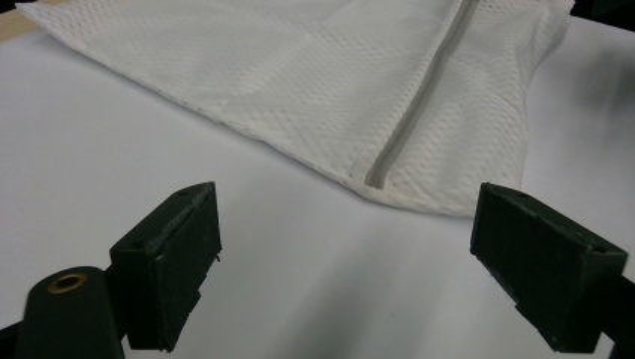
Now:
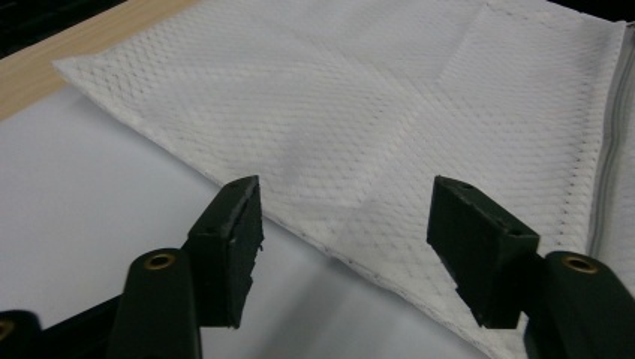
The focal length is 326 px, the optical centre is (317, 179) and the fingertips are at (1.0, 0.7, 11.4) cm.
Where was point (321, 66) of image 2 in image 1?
[234, 17]
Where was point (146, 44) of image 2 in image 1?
[95, 0]
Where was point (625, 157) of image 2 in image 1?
[448, 64]
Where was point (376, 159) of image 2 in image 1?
[265, 70]
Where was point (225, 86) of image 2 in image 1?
[157, 29]
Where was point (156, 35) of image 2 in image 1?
out of view
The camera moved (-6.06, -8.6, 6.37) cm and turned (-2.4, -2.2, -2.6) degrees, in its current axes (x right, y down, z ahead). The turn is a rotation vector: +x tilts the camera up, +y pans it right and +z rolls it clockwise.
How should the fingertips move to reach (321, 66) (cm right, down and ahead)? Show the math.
Match in image 1: (234, 17)
Lens distortion: small
Corrected for the turn = (234, 17) rotated by (2.4, 2.2, 2.6) degrees = (253, -2)
Shift in x = 253 − 321 = -68 px
Pixels from centre = 253 − 317 = -64 px
Depth = (focal length × move right − pixels from centre × move ahead) / shift = (326 × (-6.06) − (-64) × 6.37) / (-68) = (-1975.56 − (-407.68)) / (-68) = -1567.88 / (-68) = 23.1 cm
Right of the camera = (x − centre x) × depth / focal length = (321 − 317) × 23.1 / 326 = 0.3 cm
Down from the camera = (y − centre y) × depth / focal length = (66 − 179) × 23.1 / 326 = -8.0 cm
Offset = (right, down, depth) − fingertips = (0.3, -8.0, 23.1) − (1.0, 0.7, 11.4) = (-0.7, -8.7, 11.7) cm
Between the fingers? no
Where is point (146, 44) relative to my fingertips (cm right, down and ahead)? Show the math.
Match in image 1: (95, 0)
Lens distortion: small
Corrected for the turn = (95, 0) rotated by (2.4, 2.2, 2.6) degrees = (116, -23)
Shift in y = -23 − 44 = -67 px
Pixels from centre = -23 − 179 = -202 px
Depth = (focal length × move down − pixels from centre × move ahead) / shift = (326 × (-8.6) − (-202) × 6.37) / (-67) = (-2803.6 − (-1286.74)) / (-67) = -1516.86 / (-67) = 22.6 cm
Right of the camera ≈ -12.1 cm
Down from the camera ≈ -9.5 cm
Offset = (right, down, depth) − fingertips = (-12.1, -9.5, 22.6) − (1.0, 0.7, 11.4) = (-13.1, -10.2, 11.2) cm
Between the fingers? no
